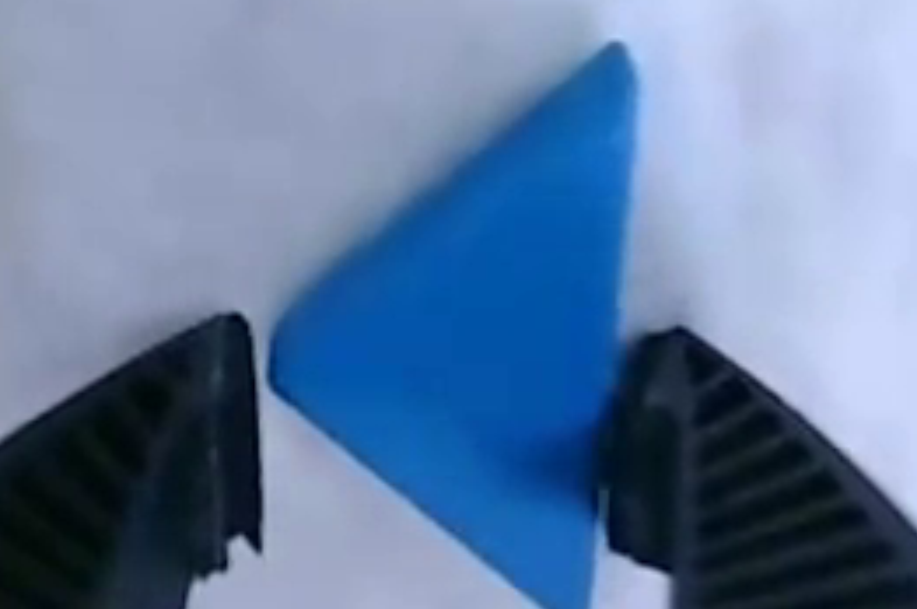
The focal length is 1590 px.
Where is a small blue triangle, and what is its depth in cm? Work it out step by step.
Pixel: (474, 334)
Edge pixels: (292, 302), (619, 340)
Apparent size = sqrt((619 - 292)^2 + (340 - 302)^2) = 329 px
Actual size: about 2.4 cm
Depth = focal length * actual size / apparent size = 1590 * 2.4 / 329 = 11.6 cm
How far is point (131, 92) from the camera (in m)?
0.114
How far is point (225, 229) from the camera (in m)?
0.119
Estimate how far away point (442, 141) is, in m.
0.114
